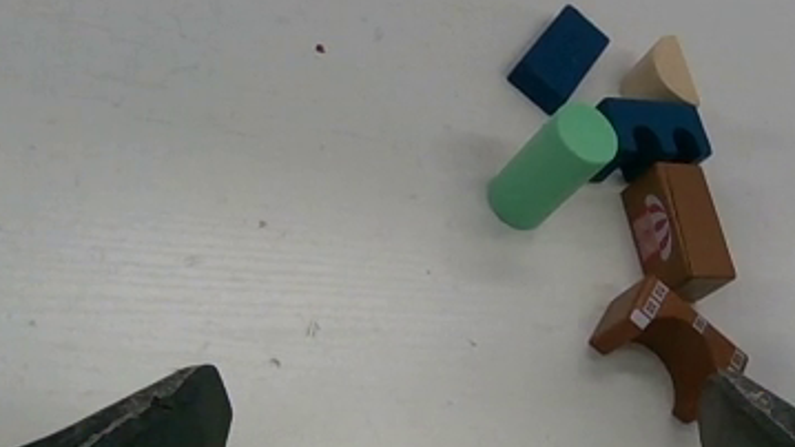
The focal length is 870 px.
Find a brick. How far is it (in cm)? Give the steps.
Pixel: (678, 224)
Endpoints: (655, 167), (698, 300)
Span in pixels = √((698 - 655)² + (300 - 167)²) = 140 px
Actual span ≈ 6.5 cm
Distance = focal length · actual span / span in pixels = 870 · 6.5 / 140 = 40.4 cm
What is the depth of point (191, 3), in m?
0.358
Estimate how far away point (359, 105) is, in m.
0.377
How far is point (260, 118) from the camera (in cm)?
35.1
